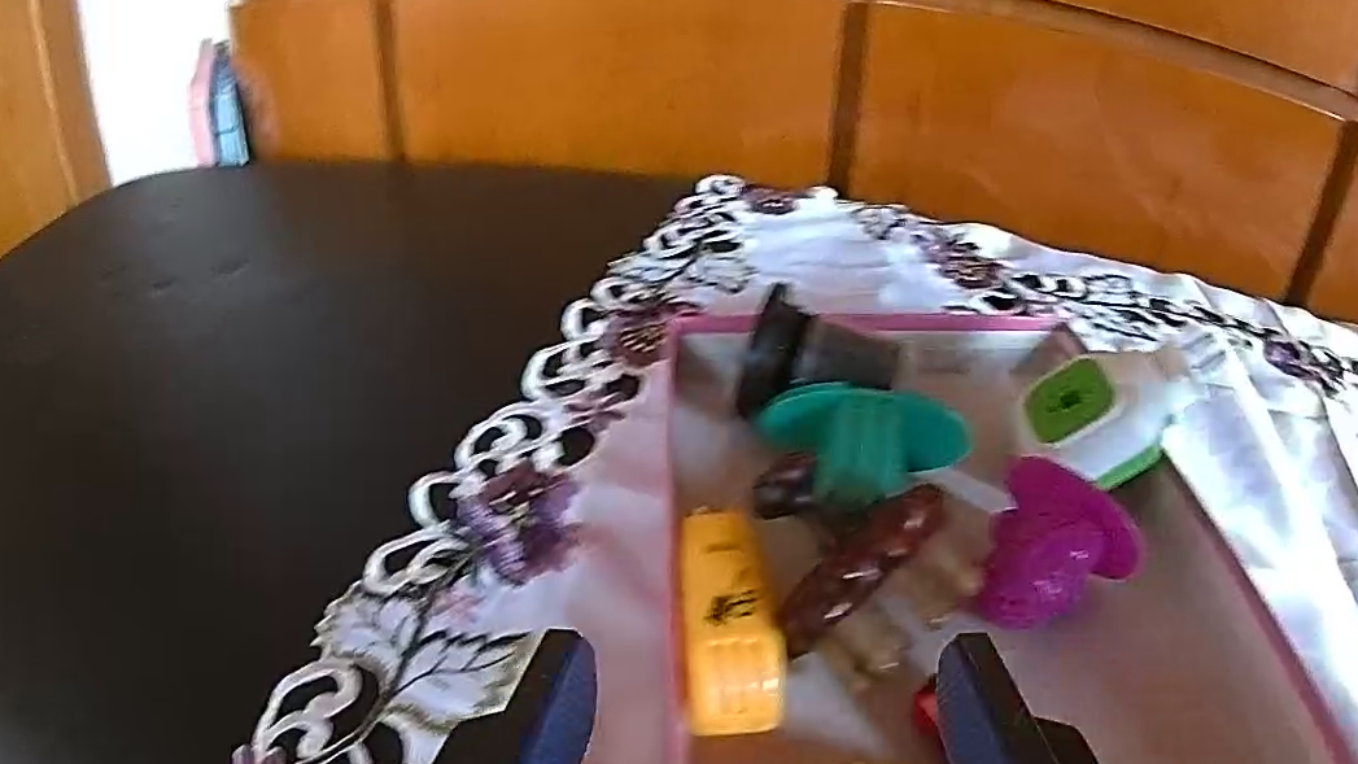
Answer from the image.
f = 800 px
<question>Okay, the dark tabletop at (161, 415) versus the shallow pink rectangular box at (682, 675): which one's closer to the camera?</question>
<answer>shallow pink rectangular box</answer>
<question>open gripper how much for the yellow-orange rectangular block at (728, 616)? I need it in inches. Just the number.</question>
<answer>1</answer>
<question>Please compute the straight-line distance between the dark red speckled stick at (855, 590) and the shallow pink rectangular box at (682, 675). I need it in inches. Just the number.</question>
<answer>2</answer>
